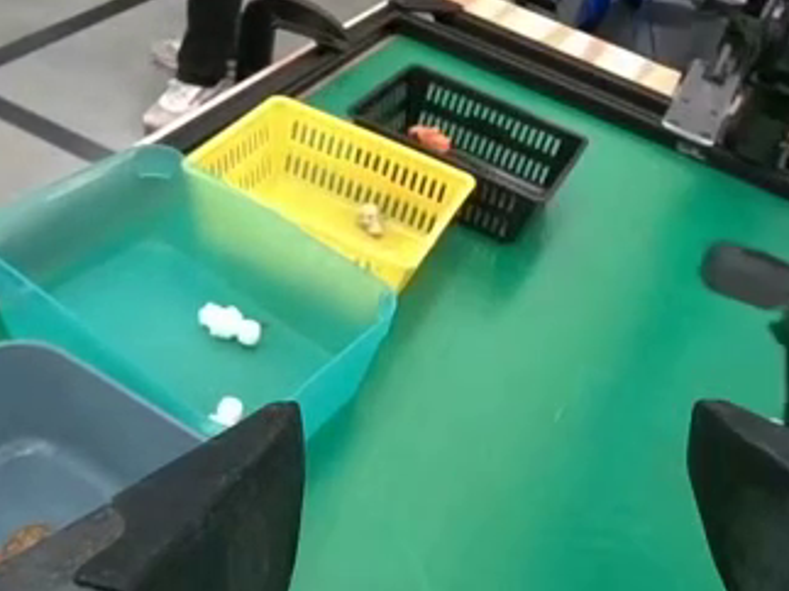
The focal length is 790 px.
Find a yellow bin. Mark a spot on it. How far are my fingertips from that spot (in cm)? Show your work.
Where the fingertips would meet: pixel (497, 440), depth ≈ 11.0 cm
Yellow bin: pixel (296, 157), depth ≈ 56.5 cm
Forward = object depth − fingertip depth = 56.5 − 11.0 = 45.5 cm
Right of the fingertips ≈ -10.1 cm
Down from the fingertips ≈ -12.2 cm
Total distance = √(forward² + right² + down²) = √(45.5² + (-10.1)² + (-12.2)²) = 48.2 cm
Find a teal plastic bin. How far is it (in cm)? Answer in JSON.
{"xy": [133, 242], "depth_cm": 48.6}
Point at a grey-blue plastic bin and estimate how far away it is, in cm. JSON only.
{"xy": [45, 438], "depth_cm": 37.0}
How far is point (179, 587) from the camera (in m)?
0.07
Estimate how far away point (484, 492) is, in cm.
42.9
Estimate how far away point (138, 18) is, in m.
2.34
